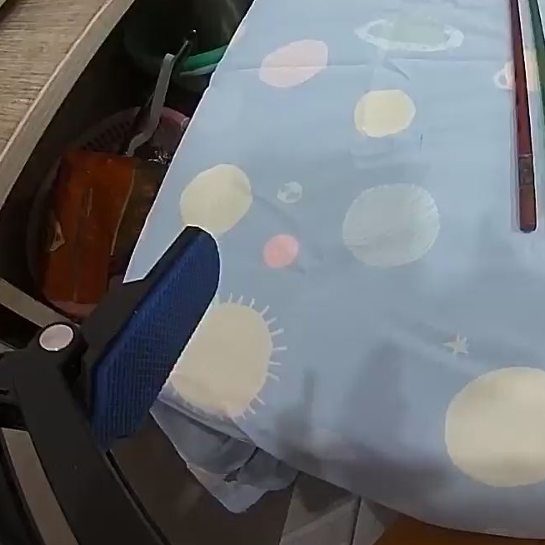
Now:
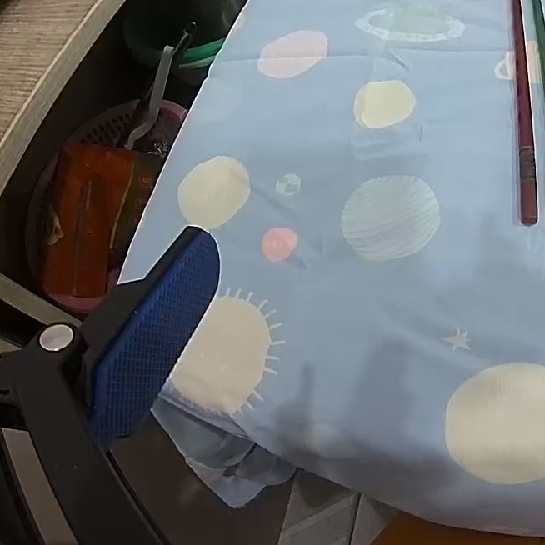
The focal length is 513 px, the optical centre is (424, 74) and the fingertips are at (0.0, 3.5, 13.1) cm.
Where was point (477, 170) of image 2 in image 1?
[475, 178]
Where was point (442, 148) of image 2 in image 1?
[441, 157]
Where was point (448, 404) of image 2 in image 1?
[448, 408]
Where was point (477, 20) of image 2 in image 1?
[477, 29]
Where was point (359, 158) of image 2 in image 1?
[359, 167]
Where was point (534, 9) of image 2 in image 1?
[532, 18]
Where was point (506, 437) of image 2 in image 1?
[504, 441]
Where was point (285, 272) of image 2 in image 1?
[286, 279]
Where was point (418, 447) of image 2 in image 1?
[417, 451]
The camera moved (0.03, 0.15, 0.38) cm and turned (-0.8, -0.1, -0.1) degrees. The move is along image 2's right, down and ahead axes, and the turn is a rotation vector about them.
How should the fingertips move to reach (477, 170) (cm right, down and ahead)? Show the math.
Same point in image 1: (475, 178)
Lens distortion: small
Without the rotation = (475, 178) rotated by (0.8, 0.1, 0.1) degrees = (476, 171)
Shift in x = 476 - 477 = -1 px, too small to triangulate
Estimated depth ≈ 24.9 cm
Right of the camera = (x - centre x) × depth / focal length = (477 - 424) × 24.9 / 513 = 2.6 cm
Down from the camera = (y - centre y) × depth / focal length = (170 - 74) × 24.9 / 513 = 4.7 cm
From the fingertips = (right, down, depth) - fingertips = (2.6, 4.7, 24.9) - (0.0, 3.5, 13.1) = (2.6, 1.2, 11.8) cm
Would the fingertips close on that exact spot? no
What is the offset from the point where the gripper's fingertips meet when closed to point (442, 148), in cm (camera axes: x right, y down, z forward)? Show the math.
Same point in image 1: (441, 157)
Lens distortion: small
Without the rotation = (441, 157) rotated by (0.8, 0.1, 0.1) degrees = (442, 150)
Shift in y = 150 - 148 = 2 px, too small to triangulate
Estimated depth ≈ 26.1 cm
Right of the camera = (x - centre x) × depth / focal length = (442 - 424) × 26.1 / 513 = 0.9 cm
Down from the camera = (y - centre y) × depth / focal length = (148 - 74) × 26.1 / 513 = 3.8 cm
From the fingertips = (right, down, depth) - fingertips = (0.9, 3.8, 26.1) - (0.0, 3.5, 13.1) = (0.9, 0.3, 13.0) cm
Would the fingertips close on that exact spot? no
